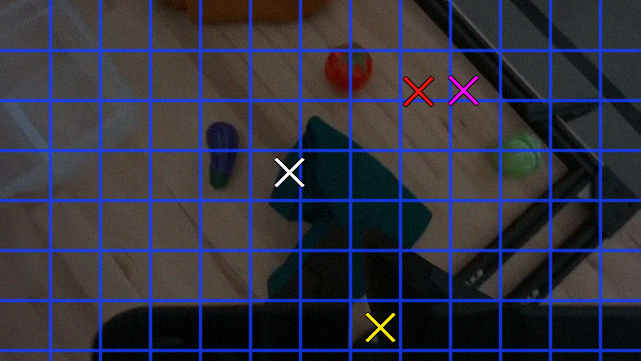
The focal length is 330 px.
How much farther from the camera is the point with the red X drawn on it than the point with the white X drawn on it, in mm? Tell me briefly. My estimate is 61 mm.
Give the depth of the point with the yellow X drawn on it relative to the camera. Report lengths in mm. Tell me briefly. About 84 mm.
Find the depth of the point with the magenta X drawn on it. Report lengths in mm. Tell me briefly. I'd estimate 411 mm.
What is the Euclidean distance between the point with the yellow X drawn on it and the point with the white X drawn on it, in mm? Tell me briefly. My estimate is 272 mm.
